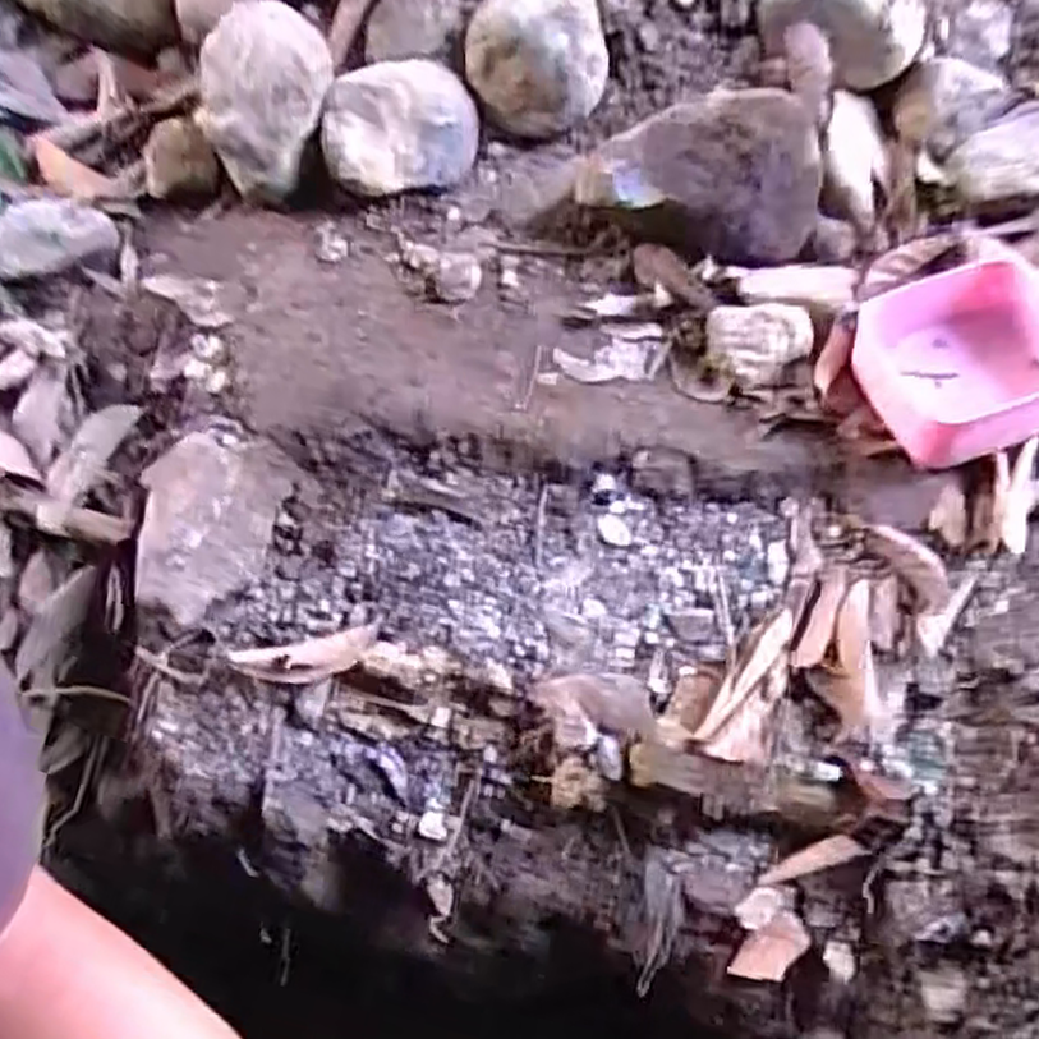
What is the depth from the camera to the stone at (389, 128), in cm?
76.3
